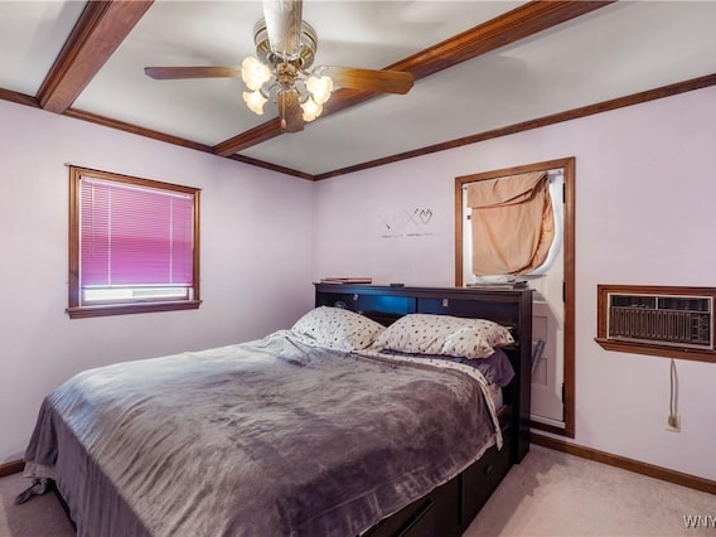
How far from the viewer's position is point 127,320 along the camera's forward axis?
289 centimetres

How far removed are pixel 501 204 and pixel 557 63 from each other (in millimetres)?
1109

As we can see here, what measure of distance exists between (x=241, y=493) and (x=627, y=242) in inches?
106

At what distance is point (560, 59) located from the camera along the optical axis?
201cm

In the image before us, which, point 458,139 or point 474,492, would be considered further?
point 458,139

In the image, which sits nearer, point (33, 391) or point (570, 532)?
point (570, 532)

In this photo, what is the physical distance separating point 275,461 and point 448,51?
195 centimetres

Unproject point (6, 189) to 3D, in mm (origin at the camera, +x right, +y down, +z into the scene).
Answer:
(-2303, -517, 2367)

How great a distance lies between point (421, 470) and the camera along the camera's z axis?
1477 millimetres

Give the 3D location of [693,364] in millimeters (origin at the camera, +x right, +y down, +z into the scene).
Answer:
(2043, 587, 2231)

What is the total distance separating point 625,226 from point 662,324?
667mm

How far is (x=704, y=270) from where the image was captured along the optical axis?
7.20ft

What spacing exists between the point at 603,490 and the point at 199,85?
3.51 m

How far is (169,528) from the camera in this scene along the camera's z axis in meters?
1.05

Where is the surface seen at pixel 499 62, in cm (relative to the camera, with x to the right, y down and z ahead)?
(79, -115, 203)

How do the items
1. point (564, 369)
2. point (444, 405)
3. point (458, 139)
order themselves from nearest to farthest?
point (444, 405) < point (564, 369) < point (458, 139)

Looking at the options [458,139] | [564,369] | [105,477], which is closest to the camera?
[105,477]

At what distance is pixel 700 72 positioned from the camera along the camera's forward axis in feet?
6.99

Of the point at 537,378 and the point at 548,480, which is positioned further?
the point at 537,378

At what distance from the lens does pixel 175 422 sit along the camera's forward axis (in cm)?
139

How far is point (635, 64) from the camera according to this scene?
205 cm

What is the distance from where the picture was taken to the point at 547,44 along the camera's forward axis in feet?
6.13

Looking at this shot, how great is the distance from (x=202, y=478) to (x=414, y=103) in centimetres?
244
